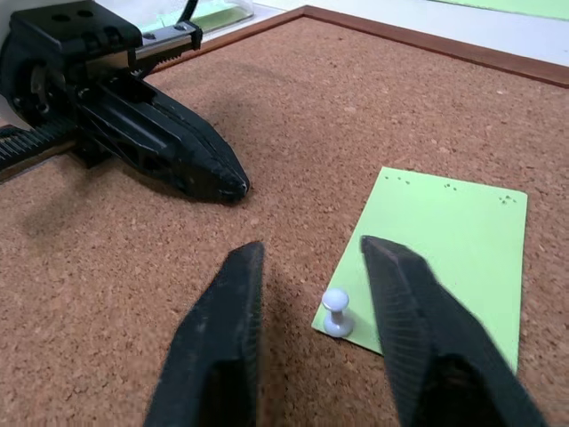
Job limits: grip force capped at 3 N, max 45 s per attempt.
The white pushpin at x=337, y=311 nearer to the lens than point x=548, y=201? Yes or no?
Yes
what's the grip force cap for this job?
The grip force is capped at 3 N.
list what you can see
A cork board with a brown frame, a green sheet of paper, a white pushpin, a black gripper and the dark fingers of the camera's own gripper.
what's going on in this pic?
A wrist or hand-held camera looks past its gripper fingers at a green paper with a white pushpin in one corner on a cork board, with another black gripper nearby.
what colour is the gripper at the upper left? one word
Black
